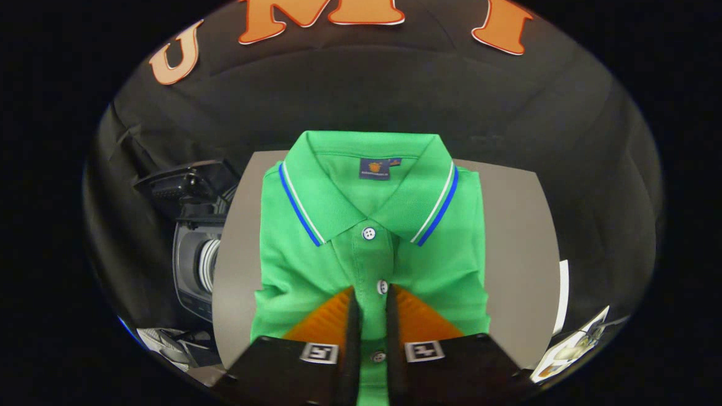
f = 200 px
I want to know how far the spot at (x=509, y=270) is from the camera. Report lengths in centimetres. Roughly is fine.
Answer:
It's 21 centimetres away.
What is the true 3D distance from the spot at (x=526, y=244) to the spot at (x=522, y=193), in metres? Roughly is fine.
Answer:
Roughly 0.10 metres.
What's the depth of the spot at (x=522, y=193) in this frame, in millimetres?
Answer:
Its depth is about 259 millimetres.
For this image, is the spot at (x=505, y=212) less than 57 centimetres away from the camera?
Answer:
Yes.
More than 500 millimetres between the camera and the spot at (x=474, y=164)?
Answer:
No.
